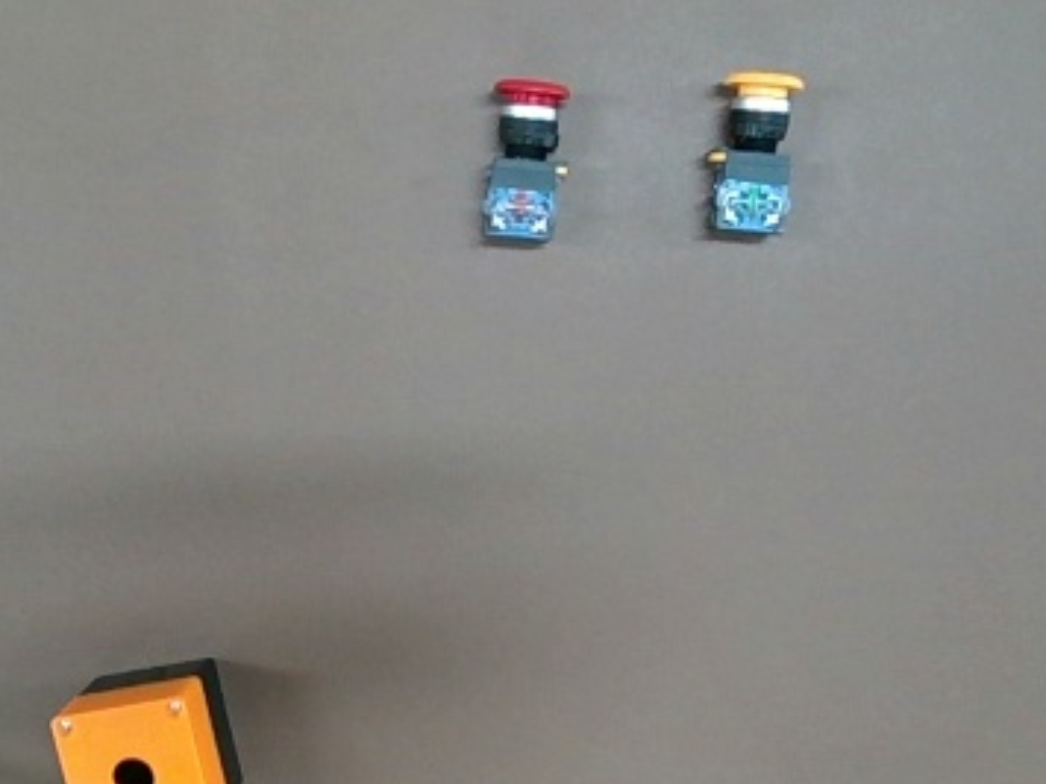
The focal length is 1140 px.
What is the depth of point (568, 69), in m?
0.578
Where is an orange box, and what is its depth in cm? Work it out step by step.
Pixel: (145, 738)
Opposite edges: (65, 779), (231, 739)
Apparent size = √((231 − 65)² + (779 − 739)²) = 171 px
Actual size ≈ 8.6 cm
Depth = focal length × actual size ÷ apparent size = 1140 × 8.6 ÷ 171 = 57.3 cm
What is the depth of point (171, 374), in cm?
61.1
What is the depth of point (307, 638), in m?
0.633
